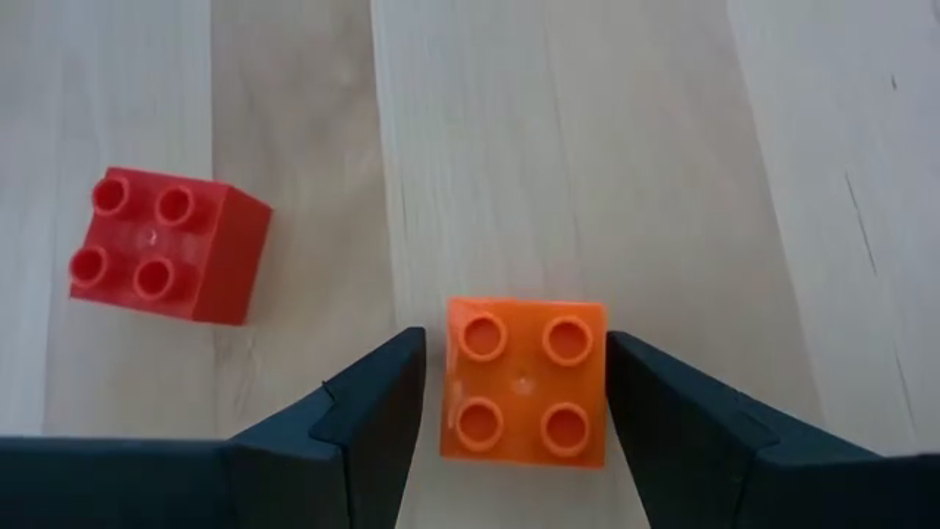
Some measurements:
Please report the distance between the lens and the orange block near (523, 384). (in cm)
9.1cm.
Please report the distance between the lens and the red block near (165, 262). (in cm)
10.0cm.
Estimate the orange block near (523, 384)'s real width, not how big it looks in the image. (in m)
0.030m.
